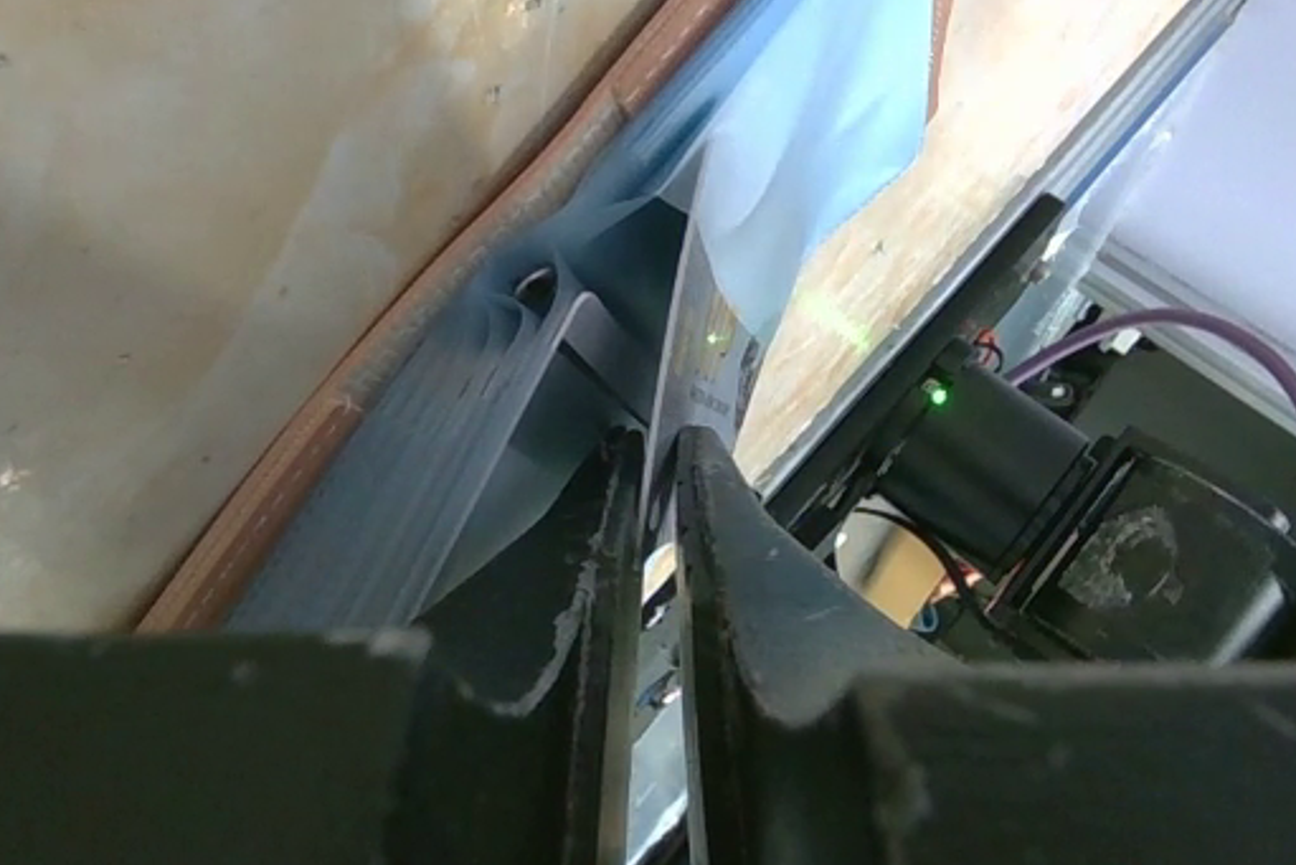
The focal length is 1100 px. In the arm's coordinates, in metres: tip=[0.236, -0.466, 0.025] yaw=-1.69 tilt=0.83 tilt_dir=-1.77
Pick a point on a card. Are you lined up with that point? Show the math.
Card: pixel (691, 328)
Spot straight below the gripper: (646, 442)
Error right in the picture ≈ 0.012 m
Error up in the picture ≈ 0.012 m
Picture right, in the arm's axes = (cos(yaw), sin(yaw)) = (cos(-1.69), sin(-1.69)) = (-0.119, -0.993)
Picture up, in the arm's axes = (-sin(yaw), cos(yaw)) = (0.993, -0.119)
Move = error right * picture right + error up * picture up = 0.012 * (-0.119, -0.993) + 0.012 * (0.993, -0.119) = (0.010, -0.013) m
Target = tip + move = (0.236, -0.466) + (0.010, -0.013) = (0.246, -0.479) m
Length of the move = sqrt(0.010^2 + (-0.013)^2) = 0.016 m
Lined up (within 0.02 m)? 0.016 < 0.02, so yes
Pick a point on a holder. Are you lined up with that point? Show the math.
Holder: pixel (828, 52)
Spot straight below the gripper: (646, 442)
Error right in the picture ≈ 0.044 m
Error up in the picture ≈ 0.035 m
Picture right, in the arm's axes = (cos(yaw), sin(yaw)) = (cos(-1.69), sin(-1.69)) = (-0.119, -0.993)
Picture up, in the arm's axes = (-sin(yaw), cos(yaw)) = (0.993, -0.119)
Move = error right * picture right + error up * picture up = 0.044 * (-0.119, -0.993) + 0.035 * (0.993, -0.119) = (0.030, -0.048) m
Target = tip + move = (0.236, -0.466) + (0.030, -0.048) = (0.266, -0.514) m
Length of the move = sqrt(0.030^2 + (-0.048)^2) = 0.057 m
Lined up (within 0.02 m)? 0.057 >= 0.02, so no
